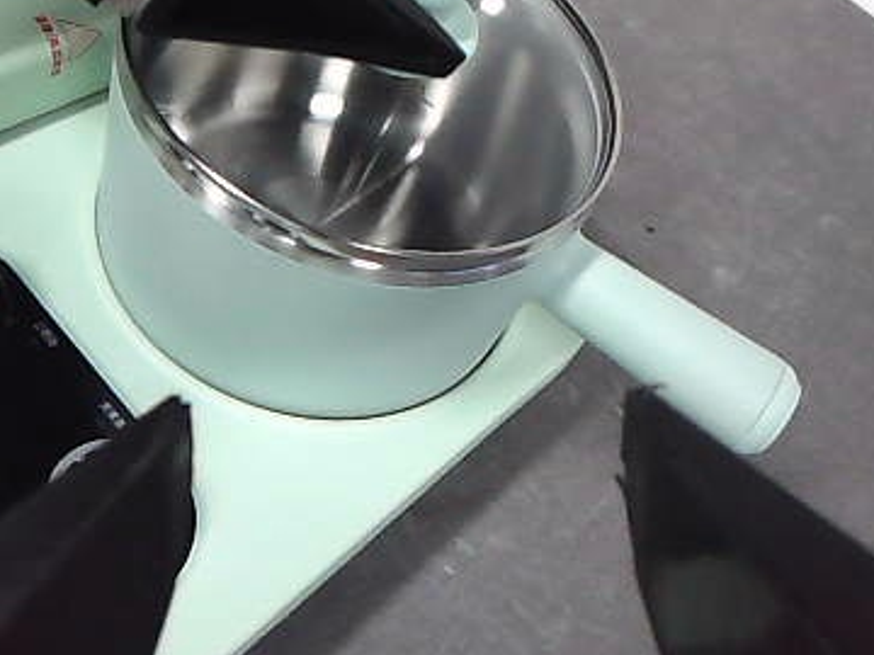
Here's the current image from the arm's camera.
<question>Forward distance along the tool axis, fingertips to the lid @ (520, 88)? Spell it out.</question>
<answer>twenty-five centimetres</answer>
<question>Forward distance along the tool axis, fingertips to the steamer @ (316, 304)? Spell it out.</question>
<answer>sixteen centimetres</answer>
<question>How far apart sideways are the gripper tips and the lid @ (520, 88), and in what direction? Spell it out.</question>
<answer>right: four centimetres</answer>
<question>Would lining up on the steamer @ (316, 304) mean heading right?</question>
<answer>no</answer>
